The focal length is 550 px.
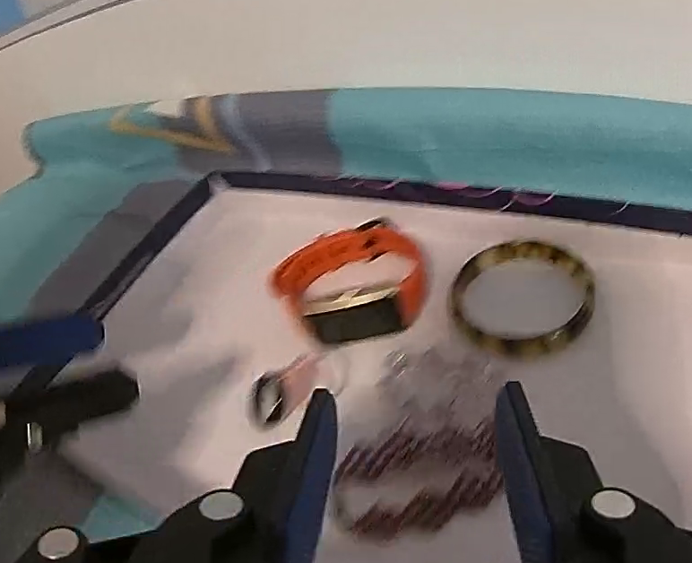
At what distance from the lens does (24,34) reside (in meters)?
0.478

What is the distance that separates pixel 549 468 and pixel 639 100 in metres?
0.237

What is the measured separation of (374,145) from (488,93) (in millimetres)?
79

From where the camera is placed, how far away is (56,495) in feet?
0.725

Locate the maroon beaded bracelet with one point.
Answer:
(419, 482)

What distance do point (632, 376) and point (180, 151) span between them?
382 millimetres

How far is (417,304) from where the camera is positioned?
231mm

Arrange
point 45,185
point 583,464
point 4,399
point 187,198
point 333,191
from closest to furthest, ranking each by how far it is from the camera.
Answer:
point 583,464
point 4,399
point 333,191
point 187,198
point 45,185

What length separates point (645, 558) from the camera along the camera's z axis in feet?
0.195

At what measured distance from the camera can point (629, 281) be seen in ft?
0.702

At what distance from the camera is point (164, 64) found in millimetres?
407

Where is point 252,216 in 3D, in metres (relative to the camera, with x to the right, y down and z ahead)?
(-0.057, -0.039, 0.326)

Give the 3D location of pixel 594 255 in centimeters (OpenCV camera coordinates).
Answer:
(11.1, -1.2, 22.7)

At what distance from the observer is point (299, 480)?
0.089 m

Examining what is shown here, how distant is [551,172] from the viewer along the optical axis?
282mm

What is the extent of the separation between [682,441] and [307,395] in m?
0.148

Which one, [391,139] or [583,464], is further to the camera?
[391,139]

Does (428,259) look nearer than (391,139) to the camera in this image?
Yes
